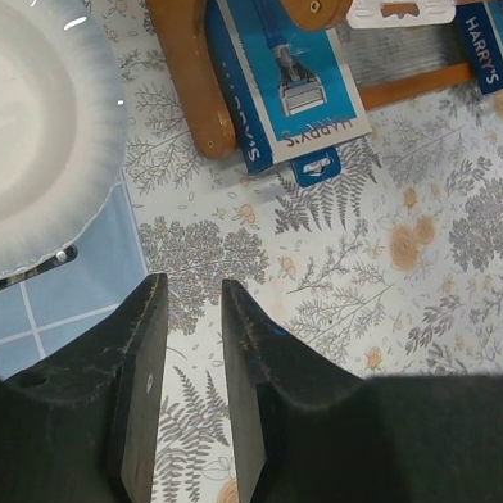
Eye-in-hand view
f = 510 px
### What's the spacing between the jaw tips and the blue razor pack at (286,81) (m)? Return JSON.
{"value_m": 0.275}

